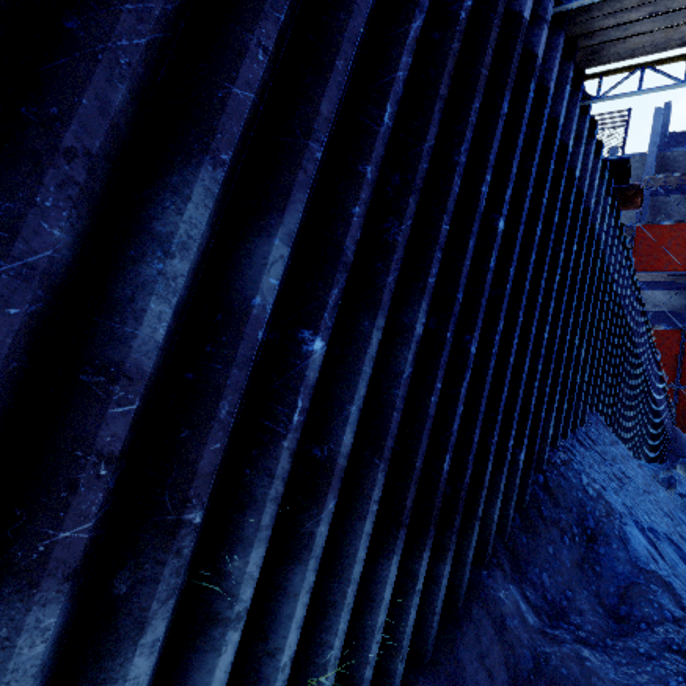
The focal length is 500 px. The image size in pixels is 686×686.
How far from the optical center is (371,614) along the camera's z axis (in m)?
3.69

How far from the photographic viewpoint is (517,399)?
564 centimetres

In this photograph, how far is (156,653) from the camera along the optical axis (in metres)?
2.31

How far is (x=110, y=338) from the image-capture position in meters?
2.11

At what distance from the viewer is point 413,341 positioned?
3766 millimetres

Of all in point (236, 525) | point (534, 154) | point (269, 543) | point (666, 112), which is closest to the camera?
point (236, 525)

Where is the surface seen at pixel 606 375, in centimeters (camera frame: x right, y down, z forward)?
(537, 67, 971)

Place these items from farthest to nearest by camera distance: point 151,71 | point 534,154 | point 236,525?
point 534,154 → point 236,525 → point 151,71

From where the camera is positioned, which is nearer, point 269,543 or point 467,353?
point 269,543

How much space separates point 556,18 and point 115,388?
21.4ft

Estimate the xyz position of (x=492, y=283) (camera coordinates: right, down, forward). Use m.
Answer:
(1.56, -0.62, 5.09)

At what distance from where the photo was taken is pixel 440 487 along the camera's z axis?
169 inches

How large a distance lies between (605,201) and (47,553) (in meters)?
9.16

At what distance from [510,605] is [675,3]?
6911mm

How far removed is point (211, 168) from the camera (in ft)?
7.63

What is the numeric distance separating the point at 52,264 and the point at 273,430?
1355 mm

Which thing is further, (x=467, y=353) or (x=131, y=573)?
(x=467, y=353)

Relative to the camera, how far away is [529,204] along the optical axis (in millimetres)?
5722

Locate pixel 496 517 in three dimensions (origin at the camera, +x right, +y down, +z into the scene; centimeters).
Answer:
(172, 194, 540)

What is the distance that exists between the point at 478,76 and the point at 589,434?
6325 millimetres

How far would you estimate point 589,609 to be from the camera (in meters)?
5.21

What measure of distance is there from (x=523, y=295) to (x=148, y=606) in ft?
15.3

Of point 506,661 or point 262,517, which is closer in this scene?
point 262,517
